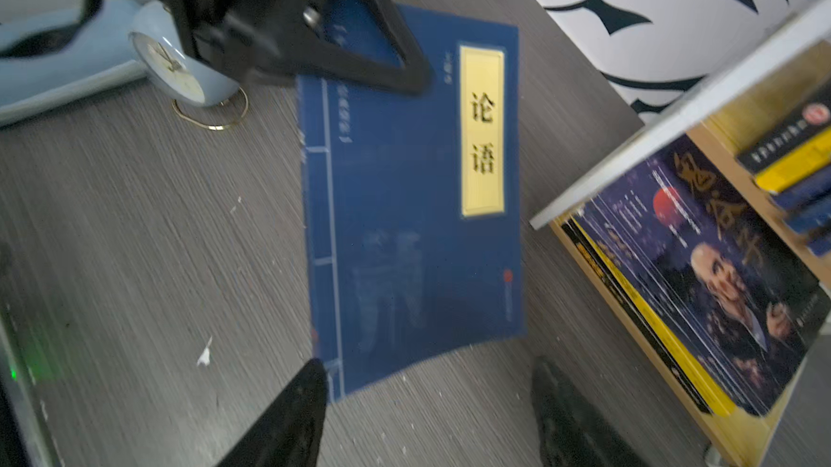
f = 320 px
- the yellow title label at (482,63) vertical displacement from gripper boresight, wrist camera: up by 7 centimetres
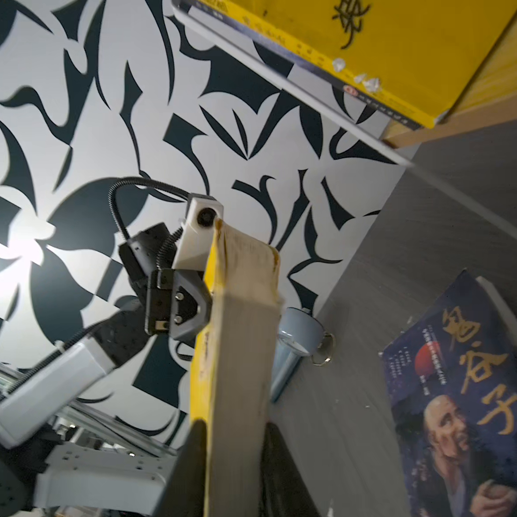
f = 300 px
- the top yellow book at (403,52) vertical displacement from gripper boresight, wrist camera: up by 11 centimetres
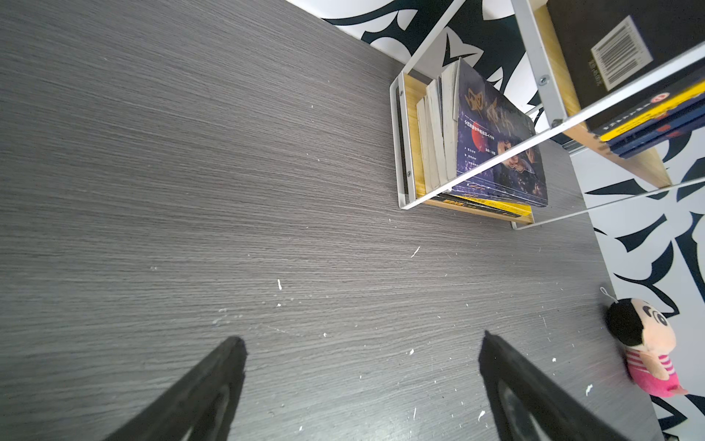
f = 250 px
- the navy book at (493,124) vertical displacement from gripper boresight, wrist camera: up by 4 centimetres
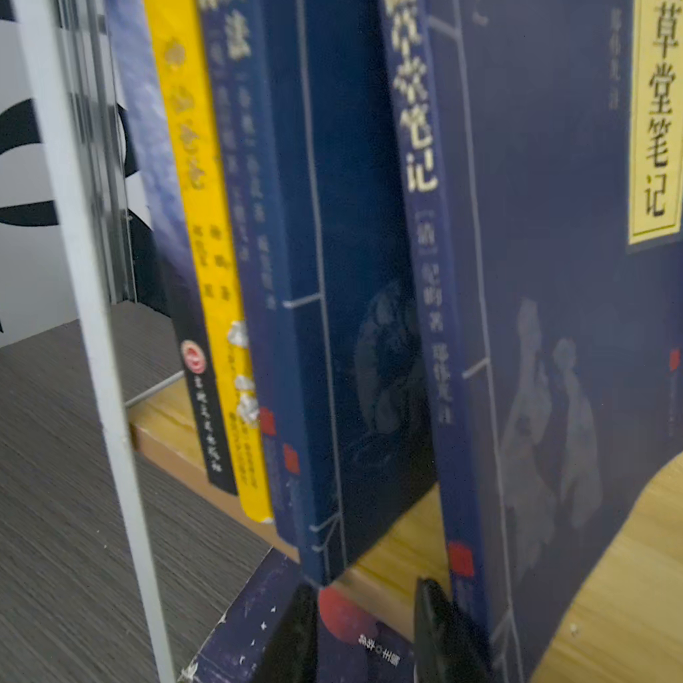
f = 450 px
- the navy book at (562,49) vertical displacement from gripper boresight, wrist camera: up by 10 centimetres
